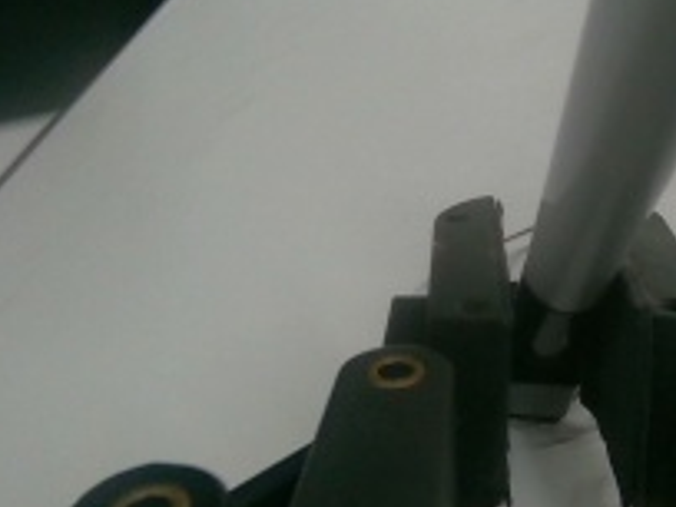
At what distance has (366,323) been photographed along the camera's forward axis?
0.469ft

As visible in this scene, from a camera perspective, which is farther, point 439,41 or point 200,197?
point 200,197

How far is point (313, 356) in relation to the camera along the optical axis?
0.483 ft

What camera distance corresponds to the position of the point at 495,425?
0.247 feet

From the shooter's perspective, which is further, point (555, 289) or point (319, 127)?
point (319, 127)

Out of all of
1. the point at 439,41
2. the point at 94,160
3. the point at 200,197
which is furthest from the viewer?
the point at 94,160

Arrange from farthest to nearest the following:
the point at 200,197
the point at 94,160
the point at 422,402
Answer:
the point at 94,160
the point at 200,197
the point at 422,402

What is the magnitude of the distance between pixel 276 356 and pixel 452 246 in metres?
0.070

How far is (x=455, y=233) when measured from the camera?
0.095 metres

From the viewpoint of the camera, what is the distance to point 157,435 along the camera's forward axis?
0.162 meters

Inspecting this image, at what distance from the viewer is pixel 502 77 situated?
0.146 metres

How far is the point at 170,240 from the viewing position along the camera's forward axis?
0.608 feet

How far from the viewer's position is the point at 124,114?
219mm

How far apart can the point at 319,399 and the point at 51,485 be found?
70 mm

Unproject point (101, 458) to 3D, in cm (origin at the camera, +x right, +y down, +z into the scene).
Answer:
(-4.9, 4.4, 16.9)

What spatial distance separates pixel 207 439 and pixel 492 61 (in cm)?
9.8

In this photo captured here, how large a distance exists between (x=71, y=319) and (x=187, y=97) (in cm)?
6.4

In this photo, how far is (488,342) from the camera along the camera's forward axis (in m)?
0.075

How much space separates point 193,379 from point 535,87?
9.4 cm

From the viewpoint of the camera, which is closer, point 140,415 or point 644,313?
point 644,313

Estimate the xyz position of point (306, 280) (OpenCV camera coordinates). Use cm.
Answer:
(-0.6, 0.5, 15.6)

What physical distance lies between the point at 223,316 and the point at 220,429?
2.5cm

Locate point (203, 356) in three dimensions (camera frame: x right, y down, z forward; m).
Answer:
(-0.027, 0.022, 0.164)
